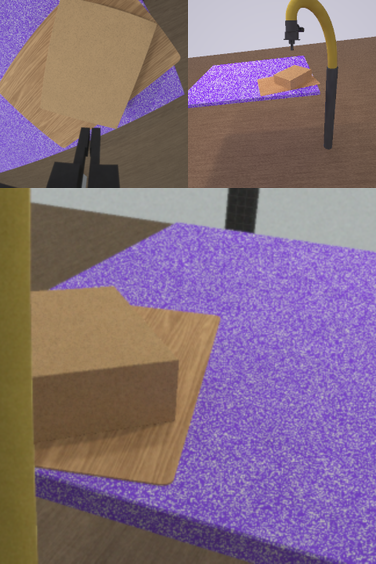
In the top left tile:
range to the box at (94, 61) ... 0.262 meters
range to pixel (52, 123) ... 0.414 meters
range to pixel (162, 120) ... 1.431 meters
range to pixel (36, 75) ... 0.357 meters
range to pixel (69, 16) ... 0.232 meters
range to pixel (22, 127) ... 0.436 meters
